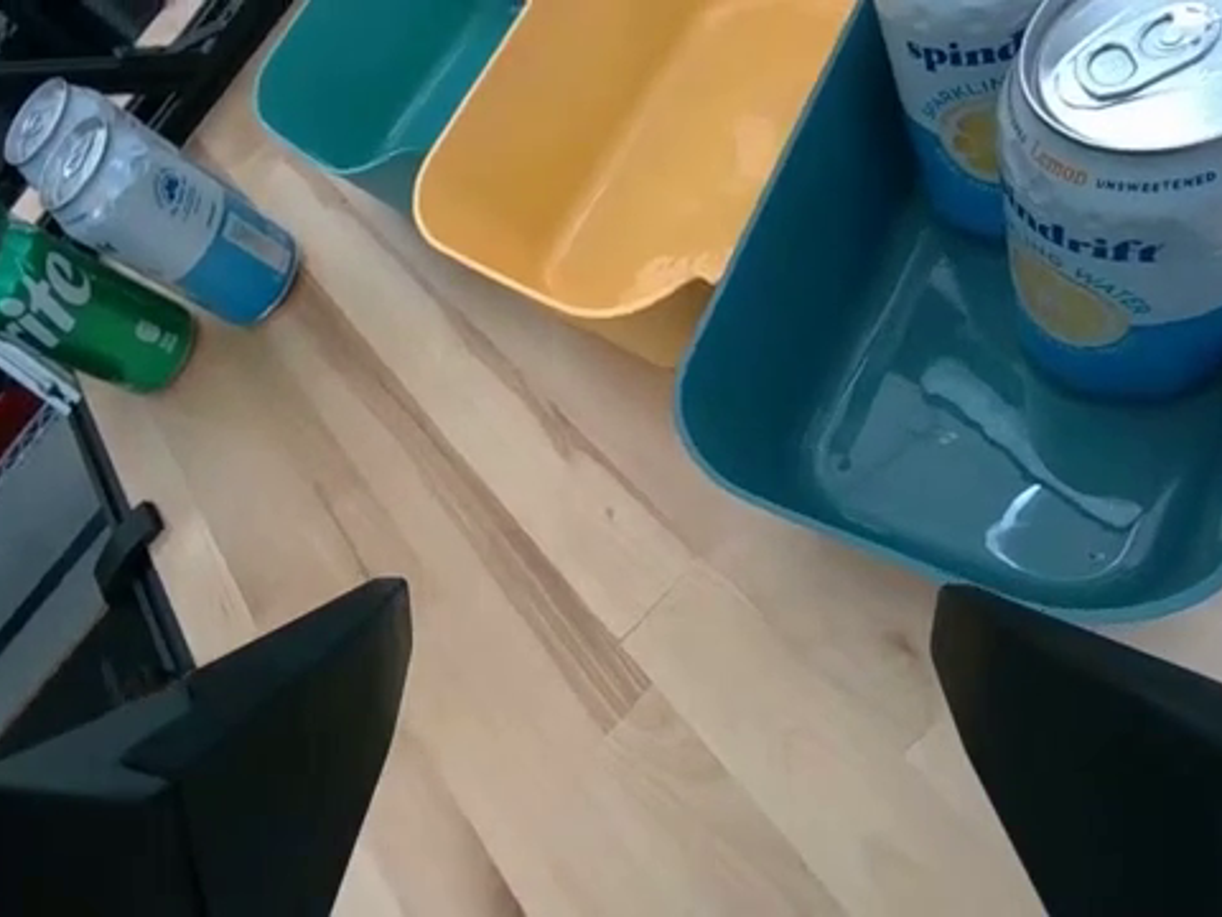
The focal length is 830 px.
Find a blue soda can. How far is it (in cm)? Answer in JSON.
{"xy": [131, 199], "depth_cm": 40.5}
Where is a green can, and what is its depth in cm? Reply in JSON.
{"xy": [24, 289], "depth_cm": 43.3}
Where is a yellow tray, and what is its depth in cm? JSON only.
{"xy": [612, 141], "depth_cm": 38.8}
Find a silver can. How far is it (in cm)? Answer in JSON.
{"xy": [1179, 103], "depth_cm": 16.0}
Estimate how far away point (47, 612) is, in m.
1.937
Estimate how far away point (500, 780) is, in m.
0.323
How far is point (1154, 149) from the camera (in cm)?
16.0
